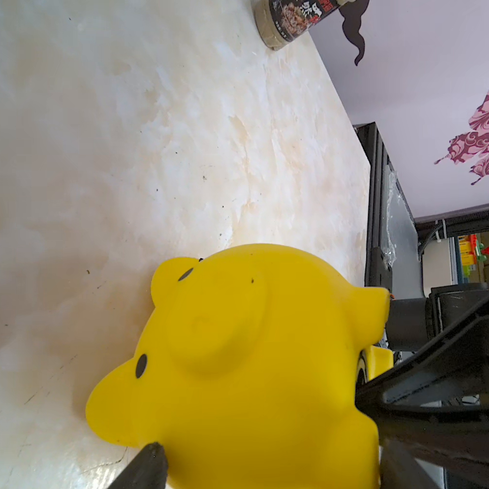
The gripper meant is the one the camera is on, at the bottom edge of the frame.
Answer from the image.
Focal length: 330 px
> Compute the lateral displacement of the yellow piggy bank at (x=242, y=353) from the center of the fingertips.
Left: 0.3 in.
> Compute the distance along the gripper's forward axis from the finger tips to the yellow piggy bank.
0.8 in.
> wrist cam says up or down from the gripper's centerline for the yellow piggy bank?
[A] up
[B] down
A
